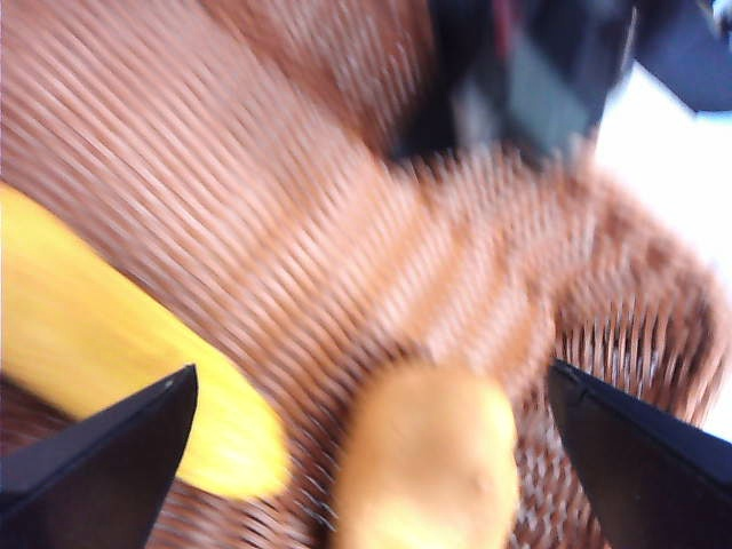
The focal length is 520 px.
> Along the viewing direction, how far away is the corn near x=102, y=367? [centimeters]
13.7 cm
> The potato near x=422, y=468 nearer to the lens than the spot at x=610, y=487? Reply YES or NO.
NO
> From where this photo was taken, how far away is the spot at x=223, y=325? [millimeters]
183 mm
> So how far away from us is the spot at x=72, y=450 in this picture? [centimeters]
6.6 cm
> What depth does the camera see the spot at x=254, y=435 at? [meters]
0.113 m
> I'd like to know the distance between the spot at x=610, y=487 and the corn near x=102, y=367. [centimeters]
12.2 cm
